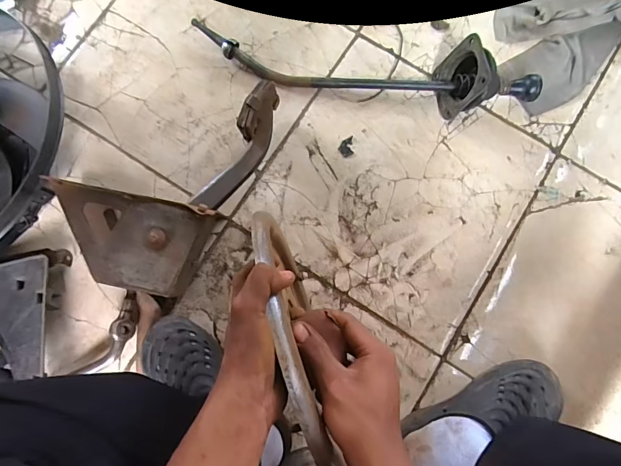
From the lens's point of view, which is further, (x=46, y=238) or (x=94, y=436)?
(x=46, y=238)

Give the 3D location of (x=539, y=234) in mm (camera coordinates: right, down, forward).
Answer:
(372, 3, 628)

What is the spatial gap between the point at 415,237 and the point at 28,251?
0.608m

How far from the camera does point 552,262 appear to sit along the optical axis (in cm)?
62.4

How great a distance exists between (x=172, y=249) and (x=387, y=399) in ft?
1.201

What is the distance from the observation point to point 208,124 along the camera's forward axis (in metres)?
0.642

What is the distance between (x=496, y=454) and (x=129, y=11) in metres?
0.840

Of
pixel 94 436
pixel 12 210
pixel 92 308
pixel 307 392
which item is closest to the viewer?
pixel 307 392

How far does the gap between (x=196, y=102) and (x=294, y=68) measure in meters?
0.175

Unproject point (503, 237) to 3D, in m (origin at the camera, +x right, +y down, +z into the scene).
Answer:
(0.312, 0.007, 0.625)

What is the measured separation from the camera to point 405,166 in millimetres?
638

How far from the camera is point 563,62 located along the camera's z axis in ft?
2.105

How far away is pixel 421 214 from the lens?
2.060 ft

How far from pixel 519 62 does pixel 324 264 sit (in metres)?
0.471

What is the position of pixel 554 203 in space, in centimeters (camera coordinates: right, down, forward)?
(39.8, -4.7, 63.2)

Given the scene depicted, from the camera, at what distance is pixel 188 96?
25.40 inches

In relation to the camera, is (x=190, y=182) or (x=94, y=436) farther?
(x=190, y=182)

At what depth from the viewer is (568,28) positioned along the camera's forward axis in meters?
0.636

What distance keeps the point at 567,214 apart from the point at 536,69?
0.247 m

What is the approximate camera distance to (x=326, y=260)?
0.620 meters

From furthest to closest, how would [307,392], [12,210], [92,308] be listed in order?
[92,308] > [12,210] > [307,392]

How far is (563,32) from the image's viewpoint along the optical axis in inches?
25.10
